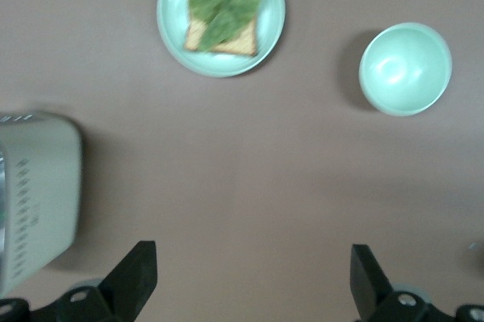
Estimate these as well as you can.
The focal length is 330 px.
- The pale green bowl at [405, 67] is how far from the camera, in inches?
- ~21.2 in
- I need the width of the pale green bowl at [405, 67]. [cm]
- ~14.1 cm
